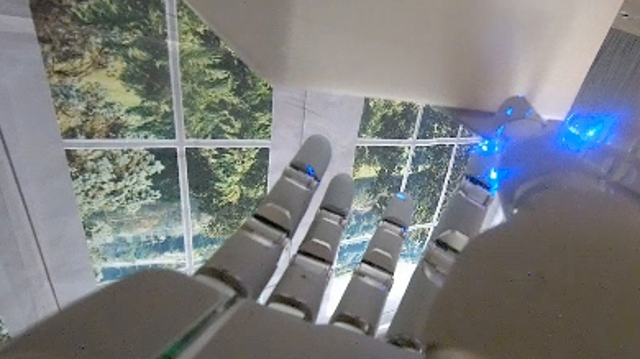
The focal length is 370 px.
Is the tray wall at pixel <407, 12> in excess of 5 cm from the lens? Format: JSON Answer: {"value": true}
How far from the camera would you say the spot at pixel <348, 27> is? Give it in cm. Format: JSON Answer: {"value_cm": 10.2}
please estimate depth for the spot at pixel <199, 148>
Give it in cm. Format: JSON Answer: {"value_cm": 53.7}
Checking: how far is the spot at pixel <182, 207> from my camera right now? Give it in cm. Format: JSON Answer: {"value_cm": 56.2}
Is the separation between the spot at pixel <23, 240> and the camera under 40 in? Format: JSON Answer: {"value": true}
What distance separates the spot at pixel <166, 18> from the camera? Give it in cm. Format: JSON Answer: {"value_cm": 46.5}
